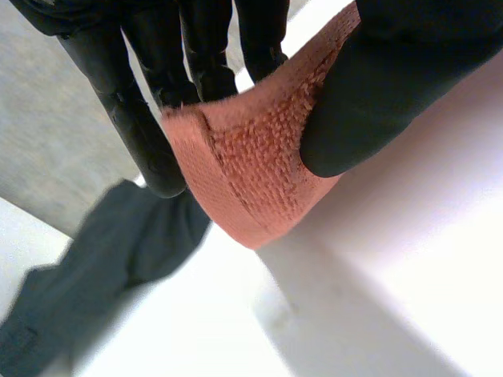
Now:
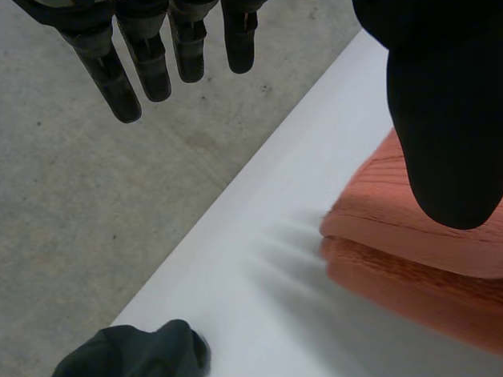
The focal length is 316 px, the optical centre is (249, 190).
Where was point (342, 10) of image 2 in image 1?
out of view
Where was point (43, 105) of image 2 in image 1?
out of view
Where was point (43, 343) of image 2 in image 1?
[96, 175]
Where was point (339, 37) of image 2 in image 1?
out of view
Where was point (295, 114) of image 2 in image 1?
[308, 10]
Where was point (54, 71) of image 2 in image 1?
out of view
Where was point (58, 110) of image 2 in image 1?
out of view
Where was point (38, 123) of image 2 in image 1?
out of view
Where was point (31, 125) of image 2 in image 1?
out of view
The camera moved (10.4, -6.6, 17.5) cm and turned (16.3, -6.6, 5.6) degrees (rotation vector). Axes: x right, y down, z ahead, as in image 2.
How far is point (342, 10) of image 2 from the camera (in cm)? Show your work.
Match in image 1: out of view, so can't triangulate
Depth by eye ≈ 71.6 cm
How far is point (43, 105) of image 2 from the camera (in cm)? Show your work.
Match in image 1: out of view, so can't triangulate
Depth by eye ≈ 52.2 cm
